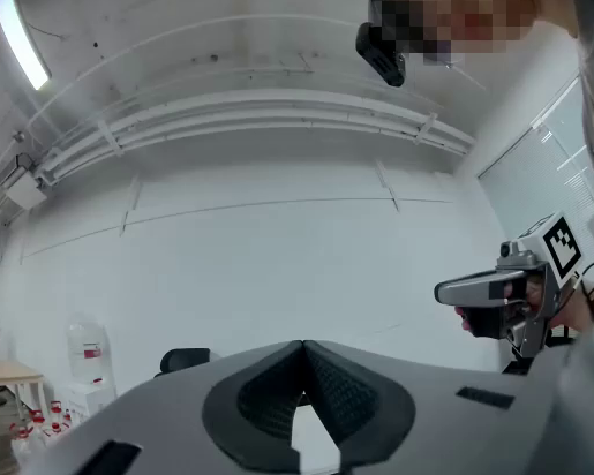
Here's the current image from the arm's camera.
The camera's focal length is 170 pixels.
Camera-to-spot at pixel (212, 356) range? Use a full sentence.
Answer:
The spot at pixel (212, 356) is at a depth of 86 cm.
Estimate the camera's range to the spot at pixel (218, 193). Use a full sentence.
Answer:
The spot at pixel (218, 193) appears at a camera distance of 137 cm.
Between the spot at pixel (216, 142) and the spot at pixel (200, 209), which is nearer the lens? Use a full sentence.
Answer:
Out of the spot at pixel (200, 209) and the spot at pixel (216, 142), closest to the camera is the spot at pixel (200, 209).
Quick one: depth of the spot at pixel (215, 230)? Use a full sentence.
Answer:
The spot at pixel (215, 230) lies at roughly 122 cm from the camera.
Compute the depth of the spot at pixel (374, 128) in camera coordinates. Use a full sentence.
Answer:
Looking through the camera, the spot at pixel (374, 128) is about 143 cm away.
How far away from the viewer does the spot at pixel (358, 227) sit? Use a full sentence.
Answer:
Judging by eye, the spot at pixel (358, 227) is 133 cm from the camera.
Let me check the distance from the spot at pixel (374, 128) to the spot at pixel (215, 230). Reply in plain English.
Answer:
Straight-line distance, the spot at pixel (374, 128) to the spot at pixel (215, 230): 165 cm.
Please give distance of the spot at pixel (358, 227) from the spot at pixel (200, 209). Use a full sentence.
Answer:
The distance of the spot at pixel (358, 227) from the spot at pixel (200, 209) is about 126 cm.
